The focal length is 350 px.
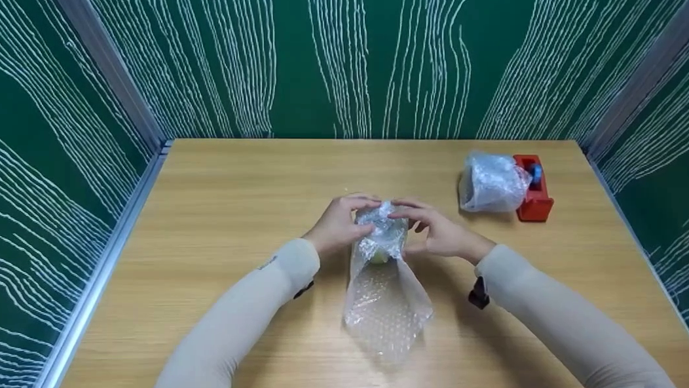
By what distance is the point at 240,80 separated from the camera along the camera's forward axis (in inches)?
32.64

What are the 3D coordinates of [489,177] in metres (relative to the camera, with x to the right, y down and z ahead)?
(0.301, -0.034, 0.705)

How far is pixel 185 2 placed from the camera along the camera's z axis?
0.69 m

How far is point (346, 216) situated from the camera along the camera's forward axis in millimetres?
594

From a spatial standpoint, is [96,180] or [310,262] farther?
[96,180]

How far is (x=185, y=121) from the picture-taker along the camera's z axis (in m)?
0.94

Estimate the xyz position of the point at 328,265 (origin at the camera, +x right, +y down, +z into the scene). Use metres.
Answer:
(-0.032, 0.147, 0.714)

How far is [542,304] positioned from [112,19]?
3.089 feet

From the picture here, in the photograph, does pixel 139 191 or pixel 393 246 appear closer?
pixel 393 246

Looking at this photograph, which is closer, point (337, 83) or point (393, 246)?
point (393, 246)

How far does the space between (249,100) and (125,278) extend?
1.579 ft

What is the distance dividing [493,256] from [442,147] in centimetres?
46.0

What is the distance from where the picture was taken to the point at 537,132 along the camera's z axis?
93.0cm

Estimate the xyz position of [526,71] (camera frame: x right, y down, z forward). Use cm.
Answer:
(42.3, -28.3, 78.7)

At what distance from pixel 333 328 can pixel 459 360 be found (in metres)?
0.23

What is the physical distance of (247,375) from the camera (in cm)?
58.4

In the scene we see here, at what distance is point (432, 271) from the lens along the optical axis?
26.96 inches

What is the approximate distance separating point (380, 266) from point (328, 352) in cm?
19.3

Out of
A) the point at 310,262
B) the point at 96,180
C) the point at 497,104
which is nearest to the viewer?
the point at 310,262

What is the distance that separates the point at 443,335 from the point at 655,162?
24.95 inches

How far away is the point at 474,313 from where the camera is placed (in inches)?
25.09

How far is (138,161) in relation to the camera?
94.6 centimetres

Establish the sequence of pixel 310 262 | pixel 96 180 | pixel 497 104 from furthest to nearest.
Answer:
pixel 497 104 > pixel 96 180 > pixel 310 262
